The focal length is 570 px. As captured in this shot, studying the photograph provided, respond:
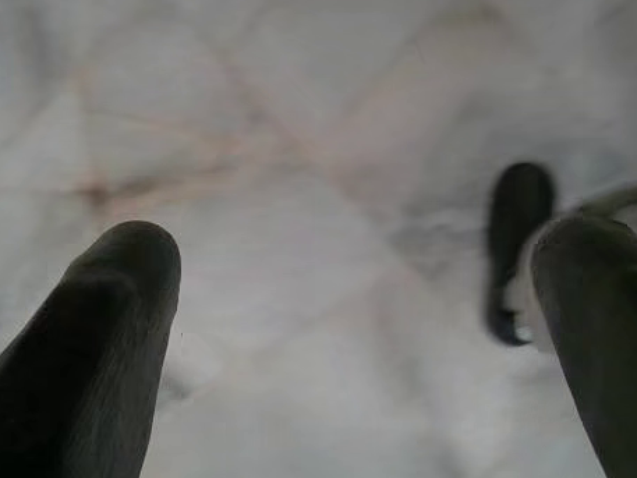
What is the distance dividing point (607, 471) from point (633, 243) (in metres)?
0.034

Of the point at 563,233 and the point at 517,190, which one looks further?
the point at 517,190

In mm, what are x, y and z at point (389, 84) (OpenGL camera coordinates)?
(72, 159, -583)

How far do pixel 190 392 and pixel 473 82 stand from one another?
17.78 inches

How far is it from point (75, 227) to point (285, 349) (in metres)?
0.269

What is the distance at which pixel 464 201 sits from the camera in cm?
59.1

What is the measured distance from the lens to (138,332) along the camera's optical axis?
0.251 feet

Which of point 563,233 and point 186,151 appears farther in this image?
point 186,151

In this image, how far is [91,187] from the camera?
0.625 meters

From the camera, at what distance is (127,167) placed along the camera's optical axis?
2.020 feet

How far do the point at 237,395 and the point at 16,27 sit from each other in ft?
1.613

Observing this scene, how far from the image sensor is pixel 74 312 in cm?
7.1

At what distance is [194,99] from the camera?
60.0cm

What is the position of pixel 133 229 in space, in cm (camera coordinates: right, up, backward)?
(-3.2, 0.2, -9.7)

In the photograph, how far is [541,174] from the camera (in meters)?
0.580

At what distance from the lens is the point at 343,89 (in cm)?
58.7

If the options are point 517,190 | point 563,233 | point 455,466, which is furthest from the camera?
point 455,466

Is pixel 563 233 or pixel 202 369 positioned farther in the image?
pixel 202 369

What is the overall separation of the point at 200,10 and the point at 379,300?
0.362 m

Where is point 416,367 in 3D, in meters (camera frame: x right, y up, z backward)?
(0.104, -0.138, -0.618)

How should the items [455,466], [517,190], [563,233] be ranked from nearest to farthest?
[563,233] < [517,190] < [455,466]

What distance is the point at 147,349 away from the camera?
0.080m

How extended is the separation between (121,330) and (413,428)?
602 millimetres
